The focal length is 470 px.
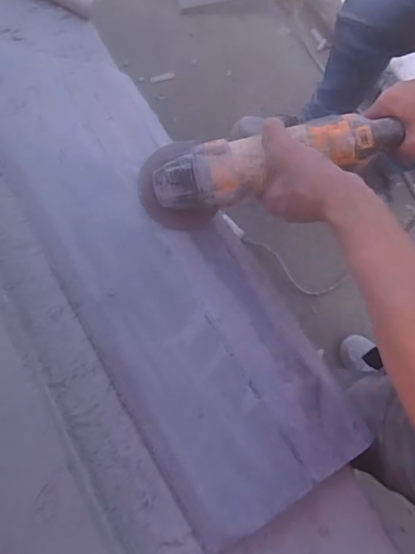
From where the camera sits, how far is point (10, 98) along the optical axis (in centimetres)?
64.9

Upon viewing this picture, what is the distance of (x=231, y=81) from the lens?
1517mm

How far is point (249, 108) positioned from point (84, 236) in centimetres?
110.1

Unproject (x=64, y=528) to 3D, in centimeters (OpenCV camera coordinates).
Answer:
(-13.5, 23.6, 47.3)

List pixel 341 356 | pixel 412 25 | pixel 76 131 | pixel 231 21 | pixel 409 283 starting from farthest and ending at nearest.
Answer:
pixel 231 21, pixel 341 356, pixel 412 25, pixel 76 131, pixel 409 283

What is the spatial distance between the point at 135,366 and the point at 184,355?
0.06m

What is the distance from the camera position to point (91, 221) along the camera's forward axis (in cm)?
58.5

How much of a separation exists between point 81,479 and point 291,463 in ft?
0.73

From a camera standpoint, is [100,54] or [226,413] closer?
[226,413]

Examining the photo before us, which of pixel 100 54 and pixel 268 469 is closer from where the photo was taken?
pixel 268 469

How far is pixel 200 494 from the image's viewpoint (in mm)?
540

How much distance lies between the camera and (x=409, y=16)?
806mm

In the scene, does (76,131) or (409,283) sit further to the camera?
(76,131)

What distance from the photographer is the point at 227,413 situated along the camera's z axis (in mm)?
557

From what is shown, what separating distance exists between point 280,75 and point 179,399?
50.04 inches

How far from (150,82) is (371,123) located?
1.21 m

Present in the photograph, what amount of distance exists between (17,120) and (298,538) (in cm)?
62.5

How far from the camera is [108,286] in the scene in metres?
0.58

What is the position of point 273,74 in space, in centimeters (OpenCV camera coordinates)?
(21.7, -66.9, 151.4)

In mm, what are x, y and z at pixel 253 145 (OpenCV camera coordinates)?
(49, -141, 497)

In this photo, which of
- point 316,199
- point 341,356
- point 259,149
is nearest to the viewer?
point 316,199

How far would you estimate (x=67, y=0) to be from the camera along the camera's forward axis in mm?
680

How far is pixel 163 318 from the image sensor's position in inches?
22.61
